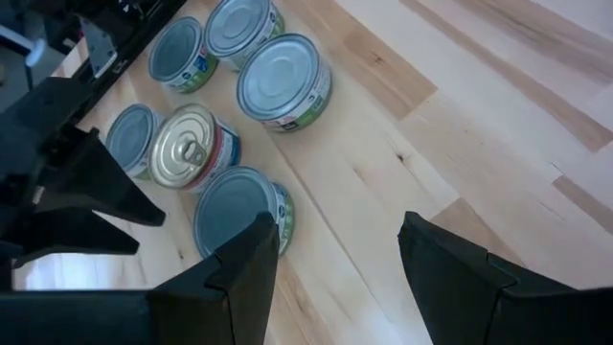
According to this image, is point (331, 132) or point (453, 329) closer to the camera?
point (453, 329)

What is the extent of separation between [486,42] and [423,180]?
0.381ft

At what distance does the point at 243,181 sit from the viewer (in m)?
0.251

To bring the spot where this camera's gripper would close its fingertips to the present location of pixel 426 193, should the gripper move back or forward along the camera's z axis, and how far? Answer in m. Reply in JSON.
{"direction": "forward", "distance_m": 0.112}

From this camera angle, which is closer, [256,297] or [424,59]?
[256,297]

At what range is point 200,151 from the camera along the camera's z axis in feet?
0.922

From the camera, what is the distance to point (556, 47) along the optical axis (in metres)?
0.210

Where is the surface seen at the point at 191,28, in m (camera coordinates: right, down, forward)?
(-0.139, -0.173, 0.362)

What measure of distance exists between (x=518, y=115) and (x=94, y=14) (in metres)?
0.506

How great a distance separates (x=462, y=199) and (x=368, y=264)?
8.0cm

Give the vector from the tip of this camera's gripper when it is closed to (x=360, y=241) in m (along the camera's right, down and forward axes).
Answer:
(0.028, 0.031, 0.124)

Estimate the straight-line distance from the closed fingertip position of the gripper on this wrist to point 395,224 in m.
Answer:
0.128

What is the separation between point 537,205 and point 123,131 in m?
0.409

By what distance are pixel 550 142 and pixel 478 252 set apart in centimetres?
17.1

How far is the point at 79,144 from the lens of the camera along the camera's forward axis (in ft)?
0.650

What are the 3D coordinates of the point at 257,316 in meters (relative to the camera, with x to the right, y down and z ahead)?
(-0.013, 0.035, 0.077)

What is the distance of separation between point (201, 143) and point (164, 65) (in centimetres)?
15.2

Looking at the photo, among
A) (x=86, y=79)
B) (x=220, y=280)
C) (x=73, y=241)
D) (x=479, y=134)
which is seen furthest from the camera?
(x=86, y=79)

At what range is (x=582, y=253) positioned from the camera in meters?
0.173

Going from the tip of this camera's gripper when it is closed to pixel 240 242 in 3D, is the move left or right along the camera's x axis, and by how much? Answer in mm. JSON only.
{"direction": "left", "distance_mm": 28}

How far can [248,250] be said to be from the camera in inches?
2.97

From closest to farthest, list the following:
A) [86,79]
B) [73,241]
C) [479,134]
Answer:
[479,134] → [73,241] → [86,79]

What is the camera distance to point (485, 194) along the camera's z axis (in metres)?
0.205

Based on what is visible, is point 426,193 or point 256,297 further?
point 426,193

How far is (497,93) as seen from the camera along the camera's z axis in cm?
21.9

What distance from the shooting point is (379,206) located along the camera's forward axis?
235mm

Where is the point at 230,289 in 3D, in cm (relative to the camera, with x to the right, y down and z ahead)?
(-1.5, 2.2, 5.9)
